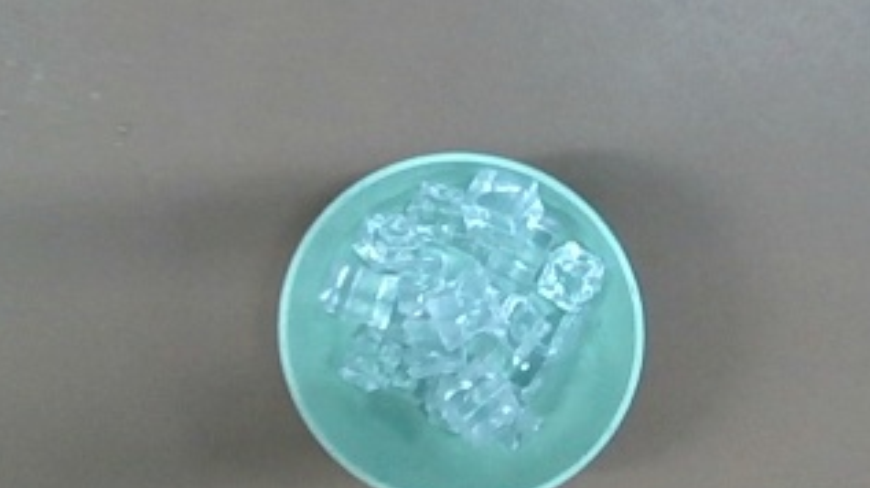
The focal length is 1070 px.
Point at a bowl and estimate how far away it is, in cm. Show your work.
Position in the image: (382, 440)
Edges: (278, 333), (643, 333)
Span in pixels = 643 - 278 = 365 px
Physical span ≈ 13.5 cm
Distance from the camera = focal length · physical span / span in pixels = 1070 · 13.5 / 365 = 39.6 cm
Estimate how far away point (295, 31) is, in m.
0.431
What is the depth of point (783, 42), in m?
0.425
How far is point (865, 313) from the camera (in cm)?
43.9
